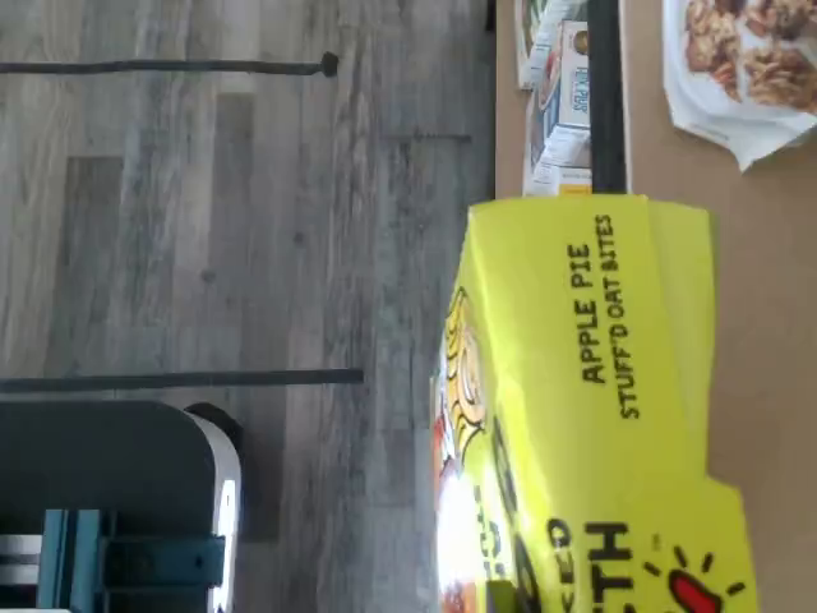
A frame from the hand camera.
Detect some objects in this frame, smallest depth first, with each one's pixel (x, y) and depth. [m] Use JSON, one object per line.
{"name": "white snack bag", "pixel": [741, 75], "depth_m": 0.280}
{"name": "white food box", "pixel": [558, 133], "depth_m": 0.829}
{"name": "white food box", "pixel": [553, 180], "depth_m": 0.934}

